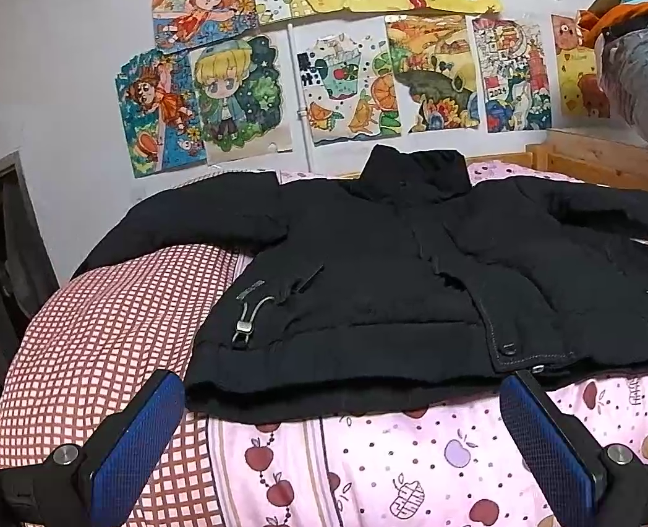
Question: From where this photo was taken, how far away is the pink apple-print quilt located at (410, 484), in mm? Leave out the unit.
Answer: 184

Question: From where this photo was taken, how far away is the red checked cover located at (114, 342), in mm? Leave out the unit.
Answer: 306

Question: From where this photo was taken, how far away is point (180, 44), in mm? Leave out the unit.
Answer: 902

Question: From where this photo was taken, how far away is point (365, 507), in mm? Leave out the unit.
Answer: 179

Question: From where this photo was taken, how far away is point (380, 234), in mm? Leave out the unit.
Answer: 572

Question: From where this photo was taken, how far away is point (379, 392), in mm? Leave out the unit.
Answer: 218

